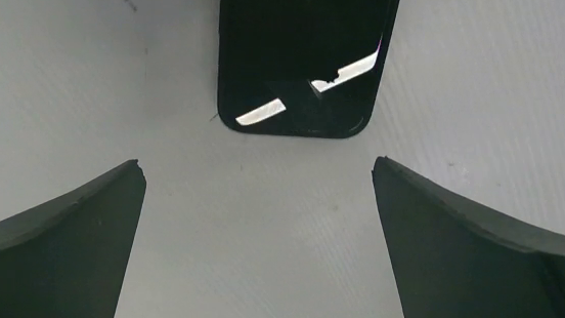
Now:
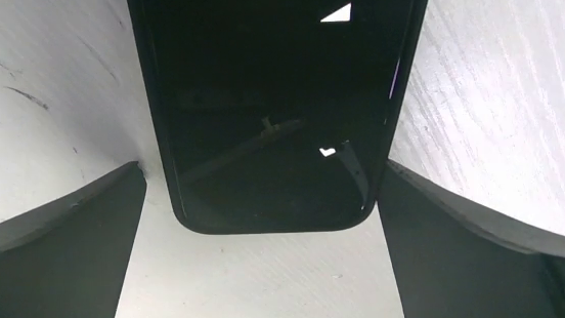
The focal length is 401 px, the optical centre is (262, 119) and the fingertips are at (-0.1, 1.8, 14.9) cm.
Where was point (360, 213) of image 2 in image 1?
[360, 121]
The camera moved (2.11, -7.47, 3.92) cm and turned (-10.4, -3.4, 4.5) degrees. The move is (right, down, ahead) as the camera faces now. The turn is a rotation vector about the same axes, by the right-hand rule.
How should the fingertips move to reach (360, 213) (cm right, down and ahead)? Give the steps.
Match in image 1: (360, 121)
Lens distortion: small
Corrected for the turn = (360, 121) rotated by (10.4, 3.4, -4.5) degrees = (385, 38)
Shift in y = 38 - 213 = -175 px
Pixels from centre = 38 - 119 = -81 px
Depth = (focal length * move down - pixels from centre * move ahead) / shift = (401 * (-7.47) - (-81) * 3.92) / (-175) = (-2995.47 - (-317.52)) / (-175) = -2677.95 / (-175) = 15.3 cm
Right of the camera = (x - centre x) * depth / focal length = (360 - 262) * 15.3 / 401 = 3.7 cm
Down from the camera = (y - centre y) * depth / focal length = (213 - 119) * 15.3 / 401 = 3.6 cm
From the fingertips = (right, down, depth) - fingertips = (3.7, 3.6, 15.3) - (-0.1, 1.8, 14.9) = (3.8, 1.8, 0.4) cm
Would closing now pinch that exact spot? maybe
